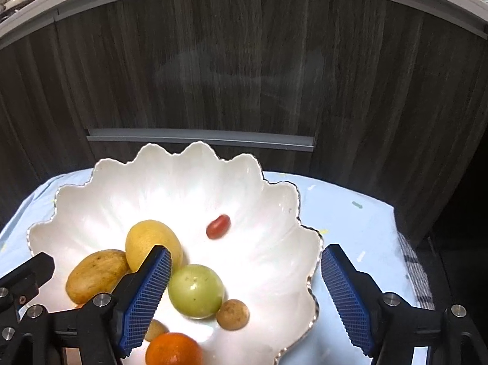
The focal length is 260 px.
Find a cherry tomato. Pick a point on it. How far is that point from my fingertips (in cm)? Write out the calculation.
Where the fingertips would meet: pixel (247, 250), depth ≈ 12.9 cm
Cherry tomato: pixel (218, 226), depth ≈ 27.1 cm
Ahead = object depth − fingertip depth = 27.1 − 12.9 = 14.2 cm
Right of the fingertips ≈ -3.0 cm
Down from the fingertips ≈ 1.4 cm
Straight-line distance = √(ahead² + right² + down²) = √(14.2² + (-3.0)² + 1.4²) = 14.6 cm
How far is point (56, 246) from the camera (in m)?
0.21
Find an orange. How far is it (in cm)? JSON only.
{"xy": [174, 358], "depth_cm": 14.5}
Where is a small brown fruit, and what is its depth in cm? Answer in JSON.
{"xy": [233, 314], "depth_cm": 18.8}
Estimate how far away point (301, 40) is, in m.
0.39
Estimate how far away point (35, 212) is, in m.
0.29
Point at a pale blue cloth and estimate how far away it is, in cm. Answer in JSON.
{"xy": [358, 226], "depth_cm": 27.5}
